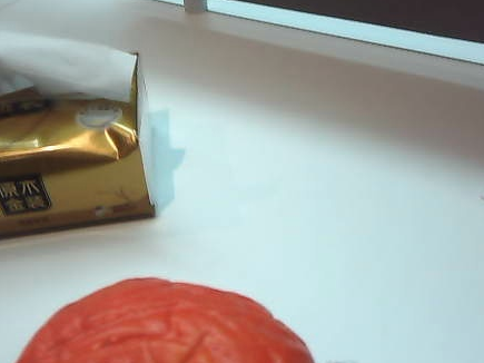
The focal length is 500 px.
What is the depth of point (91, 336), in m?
0.09
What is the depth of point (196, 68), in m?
0.42
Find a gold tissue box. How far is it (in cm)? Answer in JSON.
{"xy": [22, 162], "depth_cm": 26.0}
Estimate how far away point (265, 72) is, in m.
0.41
